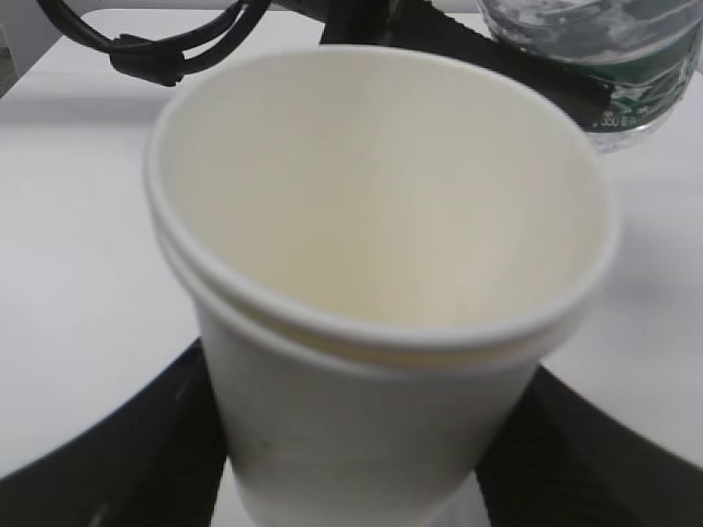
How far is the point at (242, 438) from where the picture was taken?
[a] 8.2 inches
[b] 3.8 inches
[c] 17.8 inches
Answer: [b]
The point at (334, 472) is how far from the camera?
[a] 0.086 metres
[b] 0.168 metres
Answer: [a]
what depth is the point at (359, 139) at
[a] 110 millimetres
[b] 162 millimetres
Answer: [a]
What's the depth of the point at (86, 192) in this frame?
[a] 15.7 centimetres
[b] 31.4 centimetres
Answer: [b]
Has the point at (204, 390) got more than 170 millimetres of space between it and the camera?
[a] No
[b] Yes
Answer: [a]
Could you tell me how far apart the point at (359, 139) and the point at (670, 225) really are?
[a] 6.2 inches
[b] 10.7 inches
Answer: [b]
